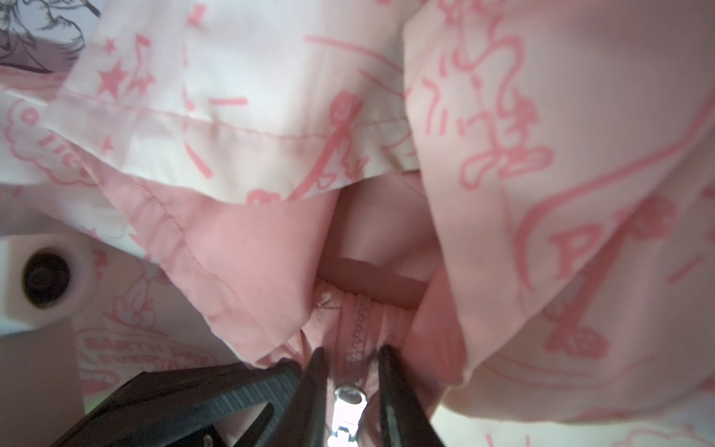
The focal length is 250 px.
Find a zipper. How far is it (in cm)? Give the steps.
Position in the image: (351, 399)
Endpoints: (333, 415), (360, 418)
Size in the image = sqrt((360 - 333)**2 + (418 - 415)**2) = 27 px
True size ~ 1.1 cm
Distance = focal length * true size / size in the image = 250 * 1.1 / 27 = 10.2 cm
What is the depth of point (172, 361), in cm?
13.6
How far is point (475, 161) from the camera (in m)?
0.054
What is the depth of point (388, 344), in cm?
9.3
